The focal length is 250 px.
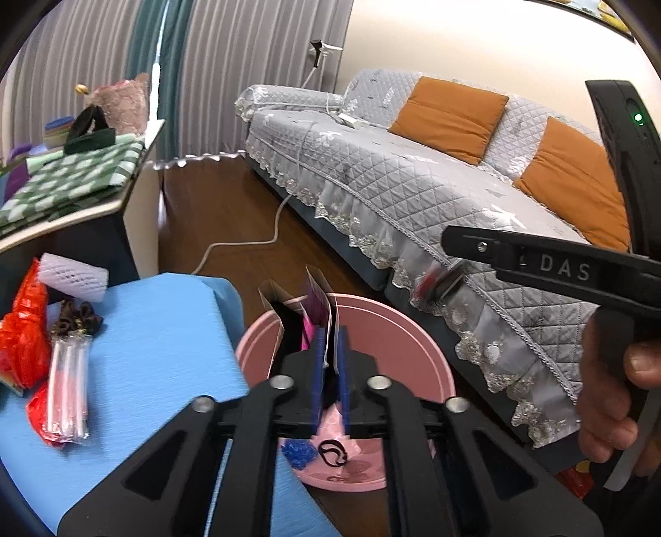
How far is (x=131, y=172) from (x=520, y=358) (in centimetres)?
67.4

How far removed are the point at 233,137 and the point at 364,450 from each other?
7.158ft

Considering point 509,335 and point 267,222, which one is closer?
point 509,335

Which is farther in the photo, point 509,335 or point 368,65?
point 368,65

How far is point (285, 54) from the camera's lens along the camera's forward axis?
59.81 inches

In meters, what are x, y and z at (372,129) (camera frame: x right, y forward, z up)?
(0.209, 1.117, 0.694)

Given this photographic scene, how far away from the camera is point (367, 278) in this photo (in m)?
0.731

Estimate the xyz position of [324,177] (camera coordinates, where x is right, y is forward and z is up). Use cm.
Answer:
(-1.8, 76.9, 29.2)

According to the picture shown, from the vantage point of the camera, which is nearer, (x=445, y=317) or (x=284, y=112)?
(x=445, y=317)

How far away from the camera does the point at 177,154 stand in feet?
5.172

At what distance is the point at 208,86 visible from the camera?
4.576 feet

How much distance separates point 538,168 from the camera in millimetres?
622

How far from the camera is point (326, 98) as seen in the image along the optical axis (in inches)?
58.07

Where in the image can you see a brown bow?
(72, 319)

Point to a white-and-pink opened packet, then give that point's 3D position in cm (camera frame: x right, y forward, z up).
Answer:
(314, 318), at (-0.9, 13.1, -2.6)

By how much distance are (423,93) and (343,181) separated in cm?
78.9

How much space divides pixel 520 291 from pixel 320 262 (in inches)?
24.87

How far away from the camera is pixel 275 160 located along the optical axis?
107.7cm

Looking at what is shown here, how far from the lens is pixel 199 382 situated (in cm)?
17.8
